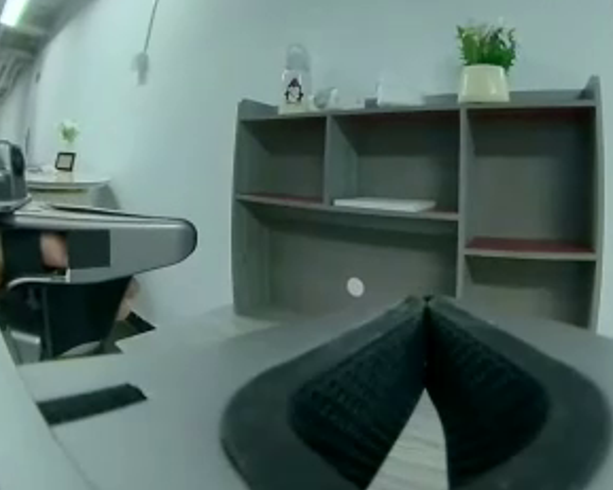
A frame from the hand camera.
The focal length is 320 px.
Locate a potted plant and estimate the distance from the camera (millimetres).
x=484, y=60, 448 millimeters
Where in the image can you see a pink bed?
There isn't a pink bed in this view.
